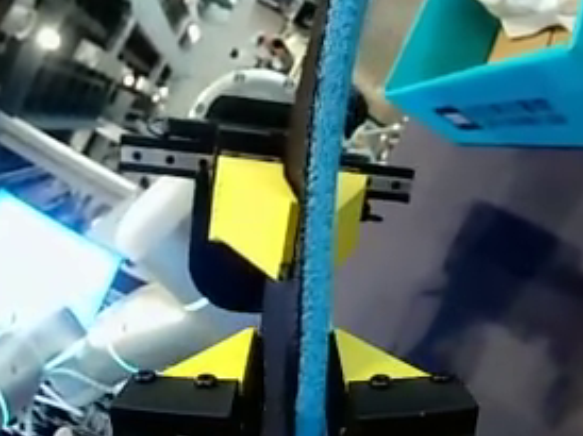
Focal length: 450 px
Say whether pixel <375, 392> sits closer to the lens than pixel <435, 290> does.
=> Yes.
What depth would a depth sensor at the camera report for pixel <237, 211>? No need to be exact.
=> 13 cm.
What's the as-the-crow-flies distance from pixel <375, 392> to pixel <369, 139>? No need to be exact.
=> 262 cm.
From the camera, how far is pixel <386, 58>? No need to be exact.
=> 372 cm.
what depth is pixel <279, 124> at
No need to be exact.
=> 21 cm.
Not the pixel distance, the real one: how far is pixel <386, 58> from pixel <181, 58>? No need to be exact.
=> 466 cm.
